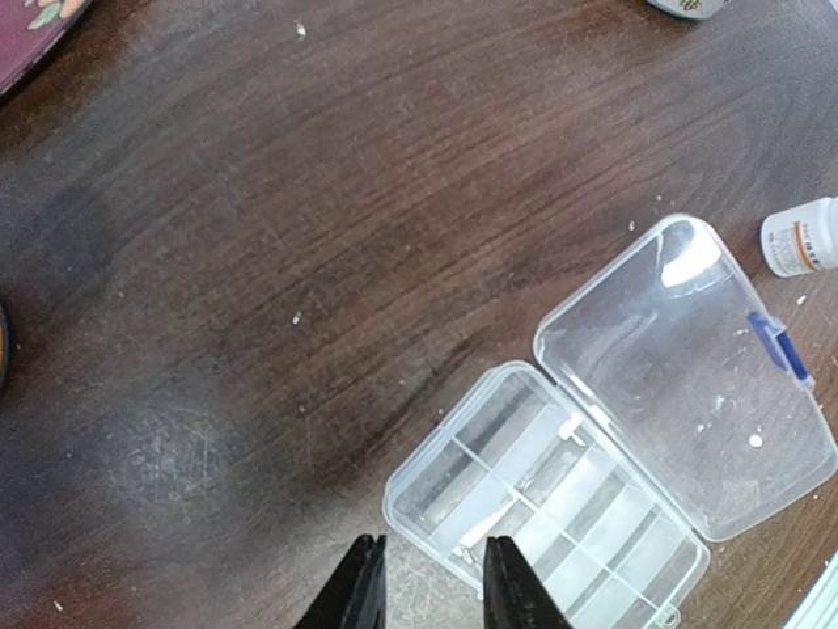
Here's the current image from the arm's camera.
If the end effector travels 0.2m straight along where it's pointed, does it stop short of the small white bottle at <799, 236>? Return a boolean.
false
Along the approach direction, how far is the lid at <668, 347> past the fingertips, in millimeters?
80mm
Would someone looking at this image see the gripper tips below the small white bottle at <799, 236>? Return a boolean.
true
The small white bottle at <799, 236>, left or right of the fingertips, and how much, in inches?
right: 6.5in
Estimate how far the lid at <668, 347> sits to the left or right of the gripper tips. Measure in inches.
right: 3.7in
